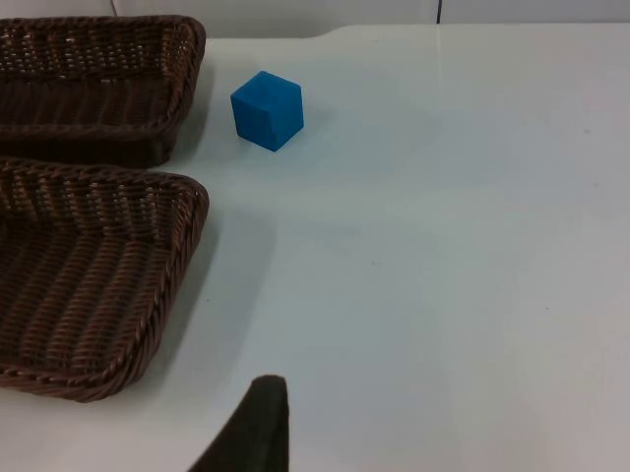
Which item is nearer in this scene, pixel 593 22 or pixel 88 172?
pixel 88 172

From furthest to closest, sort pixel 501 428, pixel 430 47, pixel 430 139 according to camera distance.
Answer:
pixel 430 47 > pixel 430 139 > pixel 501 428

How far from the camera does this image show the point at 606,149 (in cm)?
56.2

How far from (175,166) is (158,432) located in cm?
27.0

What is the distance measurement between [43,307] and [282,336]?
185mm

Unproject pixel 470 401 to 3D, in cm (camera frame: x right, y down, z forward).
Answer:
(10.6, 10.1, 40.8)

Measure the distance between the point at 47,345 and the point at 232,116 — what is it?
0.990 ft

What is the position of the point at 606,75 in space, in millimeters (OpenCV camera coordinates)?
(309, -188, 638)

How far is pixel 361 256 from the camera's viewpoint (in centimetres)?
49.6

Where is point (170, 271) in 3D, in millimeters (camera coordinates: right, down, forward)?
(-99, 13, 417)

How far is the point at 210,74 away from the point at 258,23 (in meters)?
0.111

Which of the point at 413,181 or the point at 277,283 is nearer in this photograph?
the point at 277,283

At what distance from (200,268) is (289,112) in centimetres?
18.3

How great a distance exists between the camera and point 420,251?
0.495 metres

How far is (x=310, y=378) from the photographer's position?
425mm

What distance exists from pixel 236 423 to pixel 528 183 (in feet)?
1.639

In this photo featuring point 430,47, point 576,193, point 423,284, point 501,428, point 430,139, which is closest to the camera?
point 501,428

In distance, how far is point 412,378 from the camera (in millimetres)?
421

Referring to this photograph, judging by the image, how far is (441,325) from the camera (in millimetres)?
447

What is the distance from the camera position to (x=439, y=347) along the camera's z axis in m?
0.436

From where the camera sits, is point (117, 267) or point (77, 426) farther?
point (117, 267)

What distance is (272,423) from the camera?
3.63 inches

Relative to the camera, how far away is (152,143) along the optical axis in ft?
1.748
